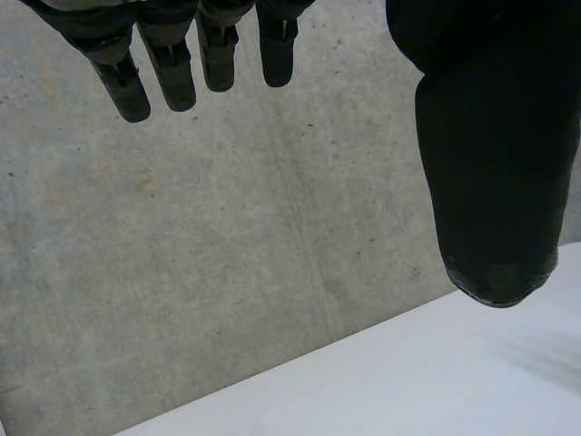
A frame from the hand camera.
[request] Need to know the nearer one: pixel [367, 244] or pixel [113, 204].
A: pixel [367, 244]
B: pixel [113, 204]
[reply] B: pixel [113, 204]
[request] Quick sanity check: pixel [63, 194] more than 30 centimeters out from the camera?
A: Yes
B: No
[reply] A: Yes
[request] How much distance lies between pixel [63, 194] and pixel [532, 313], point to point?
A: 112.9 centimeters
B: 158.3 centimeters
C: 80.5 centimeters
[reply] C: 80.5 centimeters
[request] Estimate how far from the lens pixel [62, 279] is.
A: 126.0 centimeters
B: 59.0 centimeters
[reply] B: 59.0 centimeters
